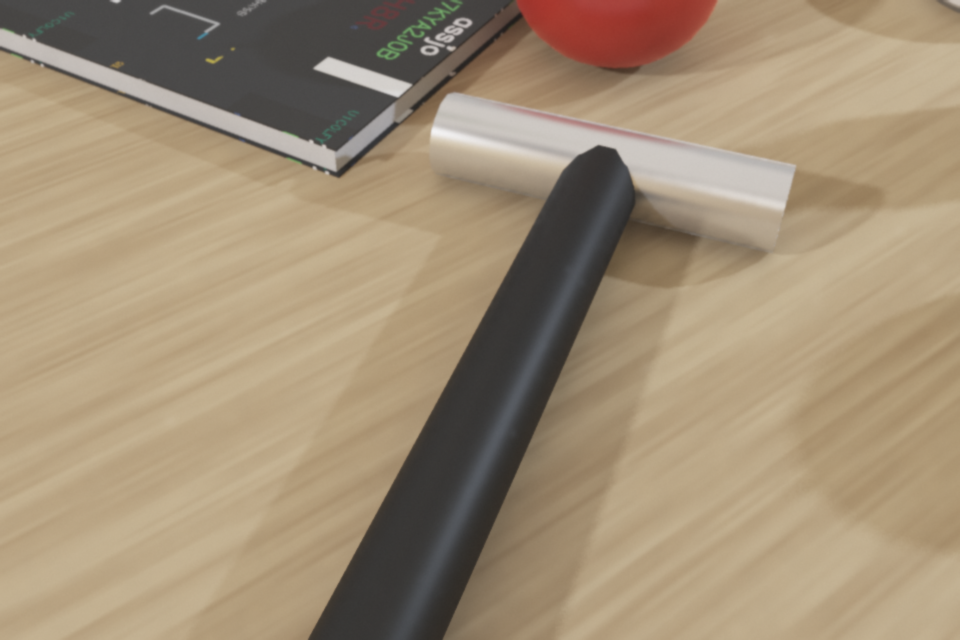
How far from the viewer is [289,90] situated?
36.7 cm

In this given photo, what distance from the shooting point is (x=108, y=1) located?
41.2cm

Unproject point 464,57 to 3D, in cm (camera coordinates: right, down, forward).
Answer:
(-0.6, -10.0, 40.1)

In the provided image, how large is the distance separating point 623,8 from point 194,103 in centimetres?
15.1

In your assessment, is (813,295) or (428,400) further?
(813,295)

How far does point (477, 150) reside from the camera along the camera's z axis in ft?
1.082

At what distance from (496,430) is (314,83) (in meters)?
0.178

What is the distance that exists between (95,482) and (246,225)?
10.2cm

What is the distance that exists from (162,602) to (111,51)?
227mm

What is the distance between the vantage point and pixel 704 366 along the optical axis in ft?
0.951

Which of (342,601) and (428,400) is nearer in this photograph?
(342,601)

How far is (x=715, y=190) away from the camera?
12.24 inches

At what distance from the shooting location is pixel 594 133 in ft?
1.061

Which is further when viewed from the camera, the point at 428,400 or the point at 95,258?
the point at 95,258

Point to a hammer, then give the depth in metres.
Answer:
(527, 333), 0.263 metres

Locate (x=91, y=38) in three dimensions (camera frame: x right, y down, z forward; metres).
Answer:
(-0.144, -0.104, 0.391)

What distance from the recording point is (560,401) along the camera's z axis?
0.280 metres

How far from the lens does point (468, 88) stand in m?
0.390
